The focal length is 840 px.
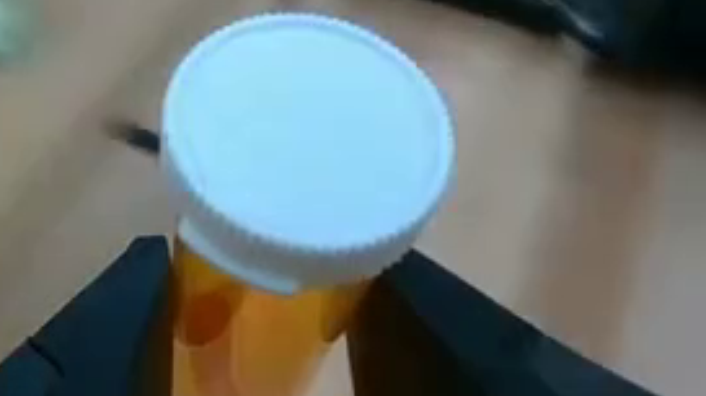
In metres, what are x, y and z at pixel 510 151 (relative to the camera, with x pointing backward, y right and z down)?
(-0.418, 0.071, -0.023)

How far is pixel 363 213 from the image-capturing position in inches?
2.89

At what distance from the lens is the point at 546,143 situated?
0.43 m

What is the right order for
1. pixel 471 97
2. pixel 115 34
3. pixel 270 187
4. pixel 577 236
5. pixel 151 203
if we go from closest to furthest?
pixel 270 187 → pixel 115 34 → pixel 151 203 → pixel 577 236 → pixel 471 97

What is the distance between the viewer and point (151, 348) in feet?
0.25

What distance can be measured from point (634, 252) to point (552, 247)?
0.04m

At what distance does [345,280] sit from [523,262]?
305 mm

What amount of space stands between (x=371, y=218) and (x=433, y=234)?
30.6cm

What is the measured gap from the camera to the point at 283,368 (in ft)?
0.32

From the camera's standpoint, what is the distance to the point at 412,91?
0.264 ft

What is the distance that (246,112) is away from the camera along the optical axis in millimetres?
77

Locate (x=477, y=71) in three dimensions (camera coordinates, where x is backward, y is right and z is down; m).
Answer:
(-0.455, 0.062, -0.067)

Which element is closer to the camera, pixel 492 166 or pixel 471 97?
pixel 492 166

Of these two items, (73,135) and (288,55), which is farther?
(73,135)

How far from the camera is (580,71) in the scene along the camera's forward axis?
0.47m

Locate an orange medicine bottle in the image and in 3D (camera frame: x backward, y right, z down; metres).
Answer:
(293, 236), at (-0.071, -0.005, 0.003)

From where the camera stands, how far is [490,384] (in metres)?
0.07
